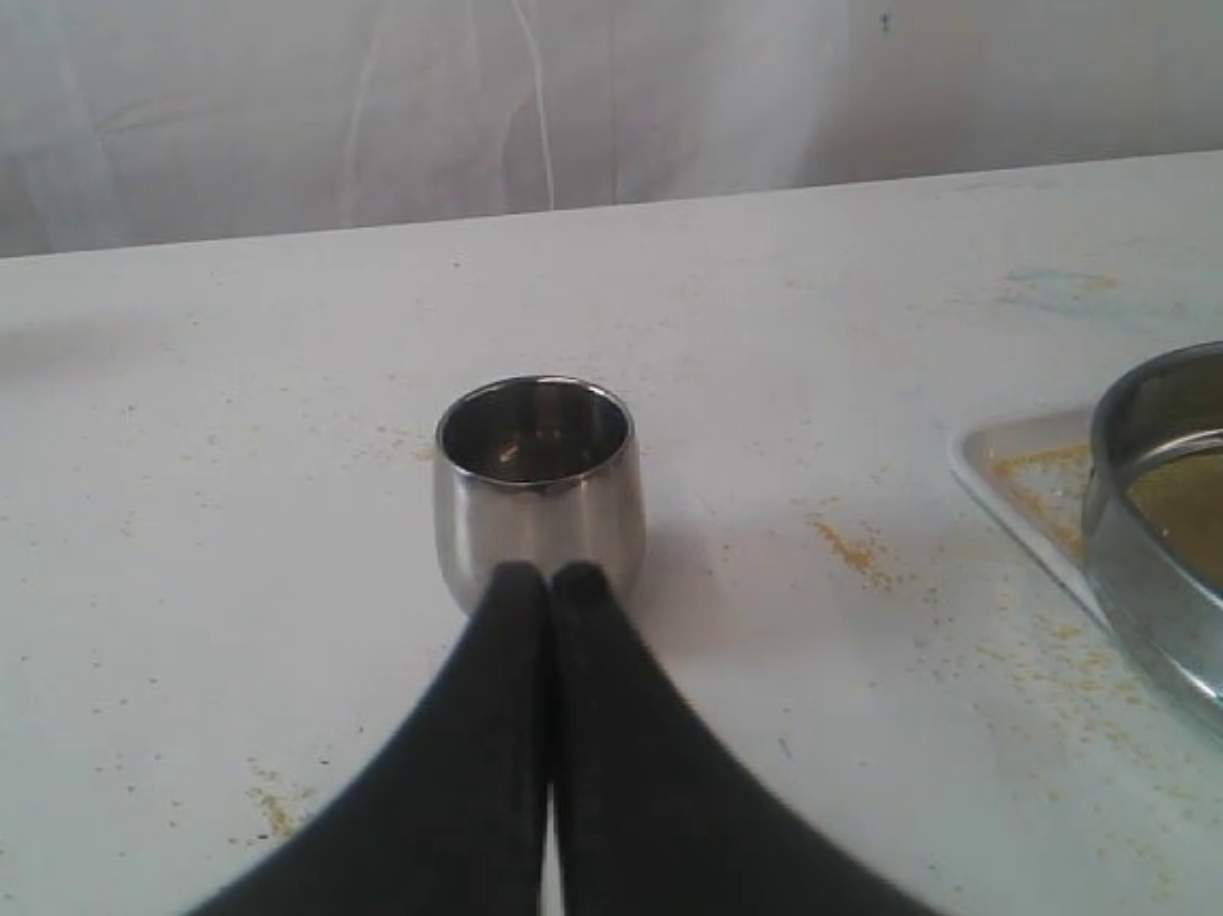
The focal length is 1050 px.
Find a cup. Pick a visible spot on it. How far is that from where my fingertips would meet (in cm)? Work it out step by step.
Where the fingertips would meet: at (548, 639), depth ~ 12.0 cm
Cup: at (541, 490), depth ~ 32.7 cm
Ahead = object depth - fingertip depth = 32.7 - 12.0 = 20.7 cm
Right of the fingertips ~ 0.1 cm
Down from the fingertips ~ 0.9 cm
Total distance = sqrt(ahead**2 + right**2 + down**2) = sqrt(20.7**2 + 0.1**2 + 0.9**2) = 20.7 cm
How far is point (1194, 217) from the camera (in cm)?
64.5
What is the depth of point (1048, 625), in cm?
36.4
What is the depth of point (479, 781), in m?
0.074
